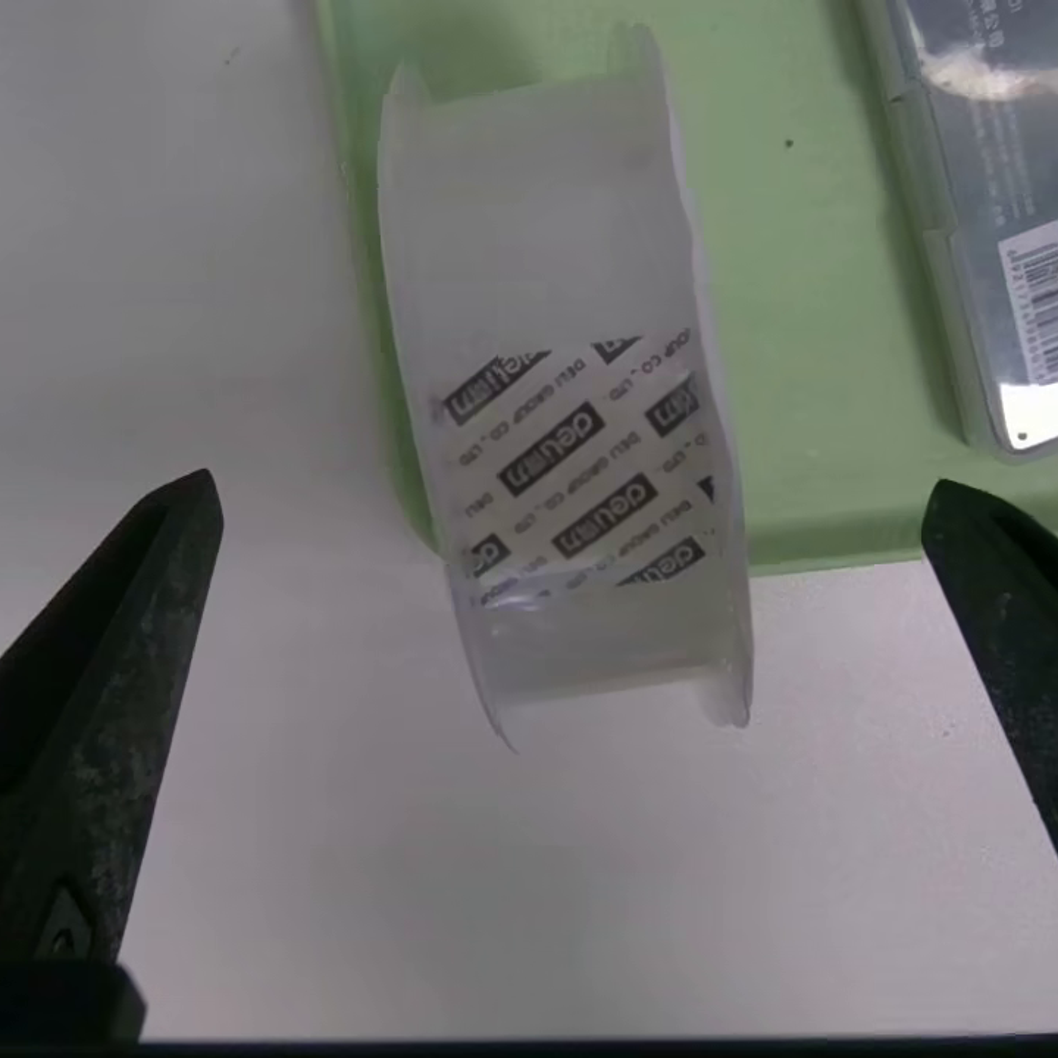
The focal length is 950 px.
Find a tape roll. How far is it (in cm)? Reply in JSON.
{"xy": [573, 457], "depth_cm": 10.9}
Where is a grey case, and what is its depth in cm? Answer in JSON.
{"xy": [1029, 252], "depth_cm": 17.8}
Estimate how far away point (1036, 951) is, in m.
0.238
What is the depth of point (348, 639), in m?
0.223
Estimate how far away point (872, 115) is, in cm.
18.6
